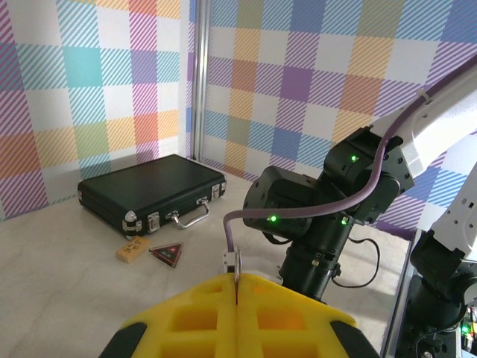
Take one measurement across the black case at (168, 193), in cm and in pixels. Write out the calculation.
Real size ≈ 31.5 cm
Edge pixels: (96, 215), (226, 177)
Size in pixels = √((226 - 96)² + (215 - 177)²) = 135 px
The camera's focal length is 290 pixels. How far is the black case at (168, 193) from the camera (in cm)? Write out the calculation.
Depth = focal length × real size / size in pixels = 290 × 31.5 / 135 = 67.7 cm
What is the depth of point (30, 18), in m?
0.568
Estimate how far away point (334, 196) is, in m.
0.314
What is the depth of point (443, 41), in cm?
60.9
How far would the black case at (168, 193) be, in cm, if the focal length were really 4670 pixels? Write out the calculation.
Depth = focal length × real size / size in pixels = 4670 × 31.5 / 135 = 1089.7 cm
